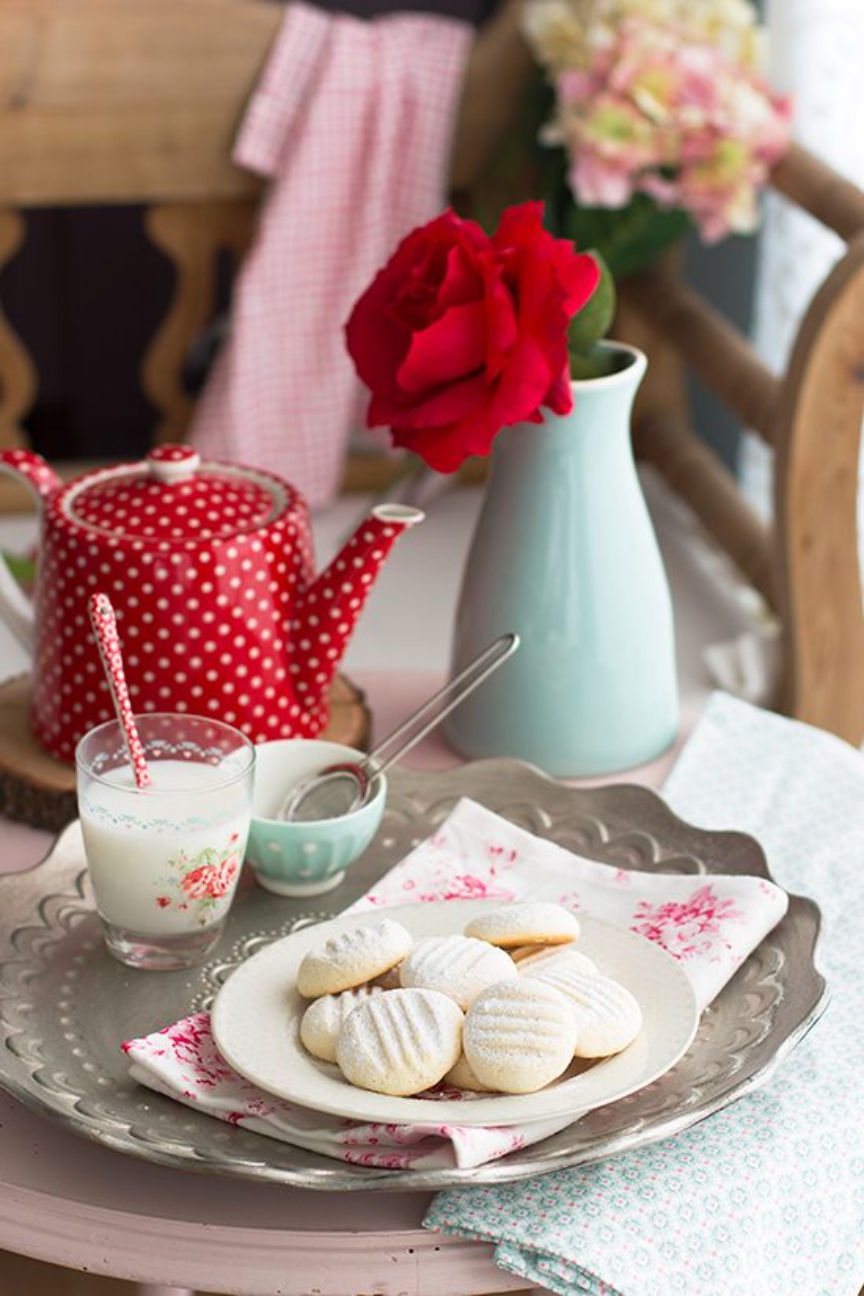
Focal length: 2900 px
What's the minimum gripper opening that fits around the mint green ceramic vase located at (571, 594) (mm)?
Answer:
99 mm
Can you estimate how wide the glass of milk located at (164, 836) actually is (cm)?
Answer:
6.7 cm
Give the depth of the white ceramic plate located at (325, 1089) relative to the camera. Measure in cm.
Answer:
106.5 cm
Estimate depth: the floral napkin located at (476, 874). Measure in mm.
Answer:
1253 mm
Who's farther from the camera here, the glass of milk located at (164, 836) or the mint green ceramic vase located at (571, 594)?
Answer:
the mint green ceramic vase
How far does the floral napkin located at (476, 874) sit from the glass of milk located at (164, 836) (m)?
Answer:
0.156 m
